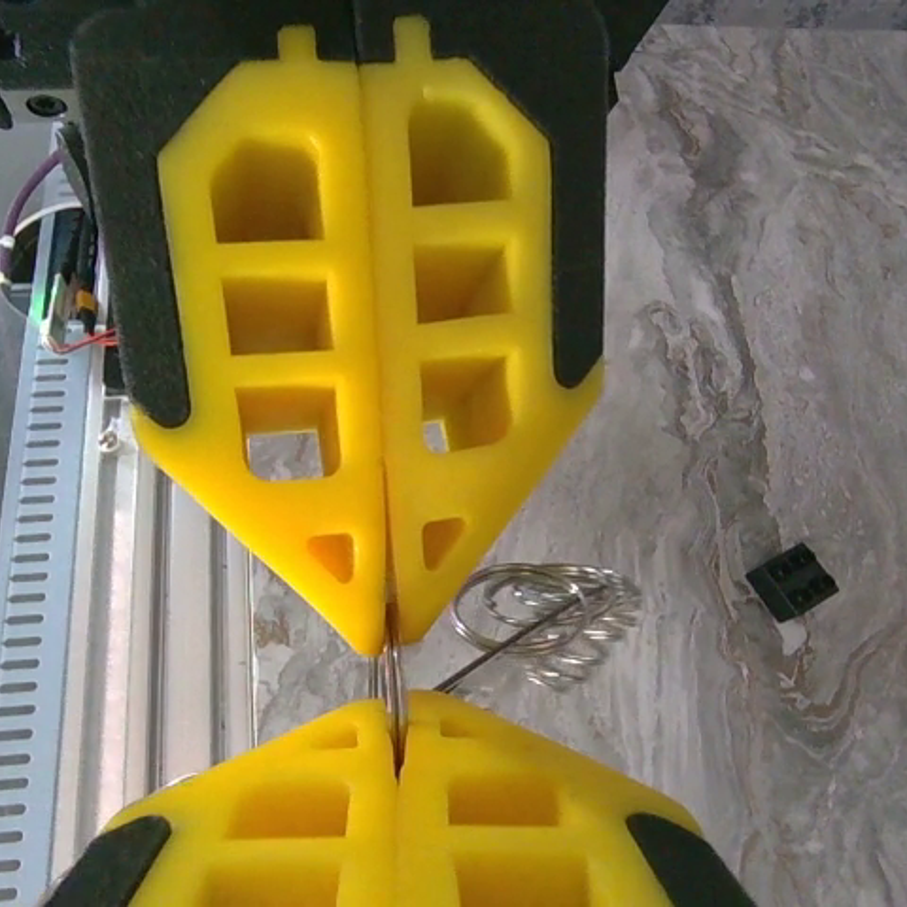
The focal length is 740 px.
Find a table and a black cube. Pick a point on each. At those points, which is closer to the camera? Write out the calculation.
Table: at (764, 284), depth ≈ 51.4 cm
Black cube: at (792, 577), depth ≈ 39.8 cm
Depths: 39.8 < 51.4
Answer: black cube
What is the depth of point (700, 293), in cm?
50.4
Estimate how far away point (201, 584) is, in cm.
38.5
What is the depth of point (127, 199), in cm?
6.9
